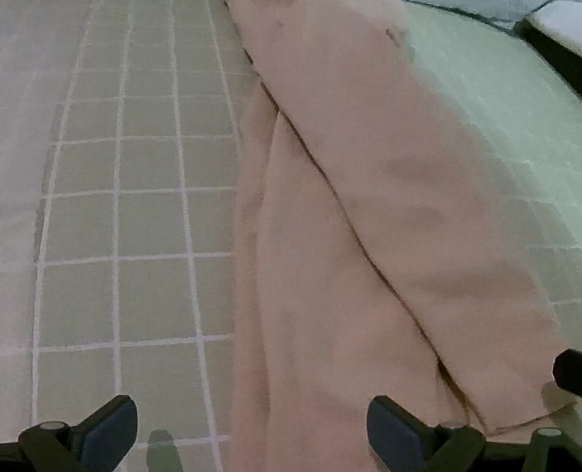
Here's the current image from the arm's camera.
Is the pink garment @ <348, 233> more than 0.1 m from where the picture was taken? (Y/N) Y
